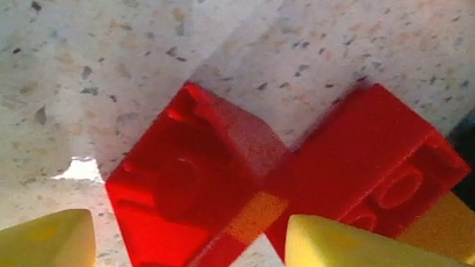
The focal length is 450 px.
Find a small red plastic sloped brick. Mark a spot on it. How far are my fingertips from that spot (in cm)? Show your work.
Where the fingertips would meet: at (189, 236), depth ≈ 9.3 cm
Small red plastic sloped brick: at (375, 166), depth ≈ 10.5 cm
Forward = object depth - fingertip depth = 10.5 - 9.3 = 1.2 cm
Right of the fingertips ≈ 4.4 cm
Down from the fingertips ≈ -1.2 cm
Total distance = sqrt(forward^2 + right^2 + down^2) = sqrt(1.2^2 + 4.4^2 + (-1.2)^2) = 4.7 cm
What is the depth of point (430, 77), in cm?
13.2
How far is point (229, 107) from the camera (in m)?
0.101
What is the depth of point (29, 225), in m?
0.081
